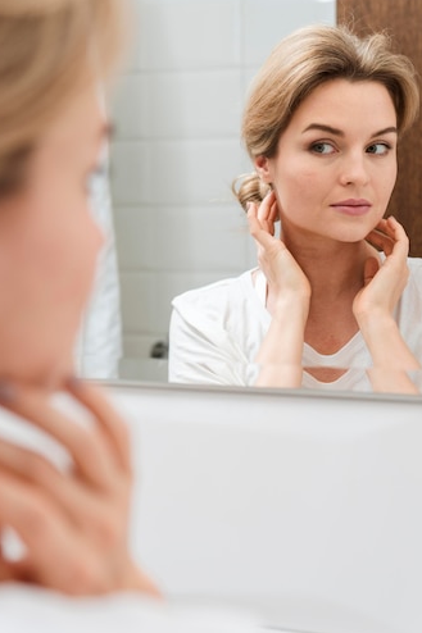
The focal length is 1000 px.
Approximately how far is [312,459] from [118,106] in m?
0.37

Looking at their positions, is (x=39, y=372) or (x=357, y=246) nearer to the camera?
(x=39, y=372)

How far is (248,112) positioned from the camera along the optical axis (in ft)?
2.84

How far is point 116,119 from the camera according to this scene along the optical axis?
91 cm

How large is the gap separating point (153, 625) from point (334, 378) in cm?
51

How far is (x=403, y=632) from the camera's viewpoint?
863 mm

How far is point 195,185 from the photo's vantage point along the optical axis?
90cm

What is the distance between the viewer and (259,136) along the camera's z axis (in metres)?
0.86

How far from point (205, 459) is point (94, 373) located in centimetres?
15

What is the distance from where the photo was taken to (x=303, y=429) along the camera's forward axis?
0.89 metres

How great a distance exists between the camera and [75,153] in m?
0.40

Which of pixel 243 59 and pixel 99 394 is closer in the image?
pixel 99 394

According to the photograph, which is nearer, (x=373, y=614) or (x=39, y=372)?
(x=39, y=372)

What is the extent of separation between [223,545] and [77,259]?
557 millimetres

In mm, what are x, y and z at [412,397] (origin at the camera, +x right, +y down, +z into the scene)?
(171, 69, 853)

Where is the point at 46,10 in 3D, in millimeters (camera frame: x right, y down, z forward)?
(-61, -114, 367)

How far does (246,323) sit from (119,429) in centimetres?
44

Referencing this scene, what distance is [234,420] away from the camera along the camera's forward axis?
910 mm

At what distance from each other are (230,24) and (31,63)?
53cm

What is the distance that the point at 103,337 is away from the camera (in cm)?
96

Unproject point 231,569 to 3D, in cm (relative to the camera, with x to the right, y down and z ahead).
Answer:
(2, 23, 91)
